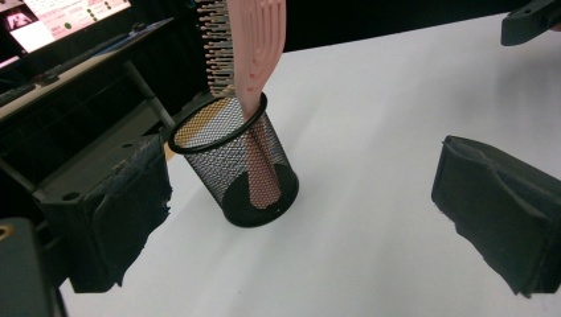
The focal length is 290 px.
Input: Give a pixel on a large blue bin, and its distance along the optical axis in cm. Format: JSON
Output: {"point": null, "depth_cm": null}
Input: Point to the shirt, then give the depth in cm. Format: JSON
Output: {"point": null, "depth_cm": null}
Input: How far is the cup at <230, 164> to point <311, 184> (cm)? Format: JSON
Output: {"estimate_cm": 9.3}
